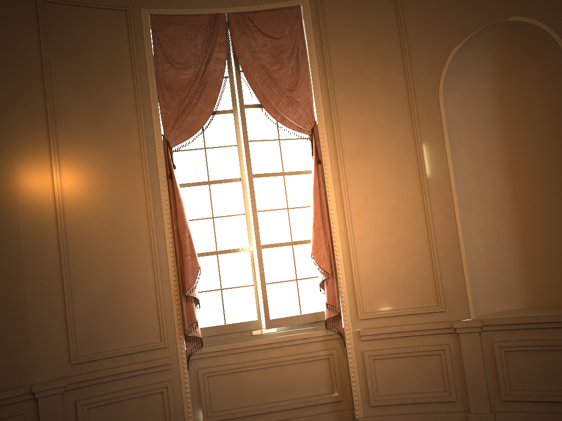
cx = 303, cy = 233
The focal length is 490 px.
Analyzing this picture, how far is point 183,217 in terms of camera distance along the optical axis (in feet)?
12.7

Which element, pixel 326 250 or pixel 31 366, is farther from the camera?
pixel 326 250

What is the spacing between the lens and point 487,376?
3.78 metres

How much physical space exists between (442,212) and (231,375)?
7.34ft

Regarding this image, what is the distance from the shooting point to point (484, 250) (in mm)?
4070

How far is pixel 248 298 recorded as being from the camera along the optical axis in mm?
4251

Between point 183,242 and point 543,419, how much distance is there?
3.02m

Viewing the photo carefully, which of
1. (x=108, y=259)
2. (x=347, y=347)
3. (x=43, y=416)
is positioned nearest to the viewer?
(x=43, y=416)

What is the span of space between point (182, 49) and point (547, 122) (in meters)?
3.07

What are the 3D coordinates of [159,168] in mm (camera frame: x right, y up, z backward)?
(-1173, 531, -3977)

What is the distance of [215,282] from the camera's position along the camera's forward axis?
167 inches

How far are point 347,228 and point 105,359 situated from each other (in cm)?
215

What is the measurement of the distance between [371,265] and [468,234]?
2.74 ft

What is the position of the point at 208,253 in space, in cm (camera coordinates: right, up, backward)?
(-83, -18, -423)

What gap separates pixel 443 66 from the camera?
3.93m

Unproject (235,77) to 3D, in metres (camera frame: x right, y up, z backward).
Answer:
(-0.59, 1.36, -4.26)

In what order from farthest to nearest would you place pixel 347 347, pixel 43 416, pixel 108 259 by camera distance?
pixel 347 347, pixel 108 259, pixel 43 416

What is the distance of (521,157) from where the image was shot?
4086 millimetres

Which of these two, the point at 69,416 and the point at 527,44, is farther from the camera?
the point at 527,44

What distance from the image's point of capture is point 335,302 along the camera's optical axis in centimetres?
402

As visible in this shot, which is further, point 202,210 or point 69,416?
point 202,210

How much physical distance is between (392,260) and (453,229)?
54 cm

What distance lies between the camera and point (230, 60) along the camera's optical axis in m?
4.38
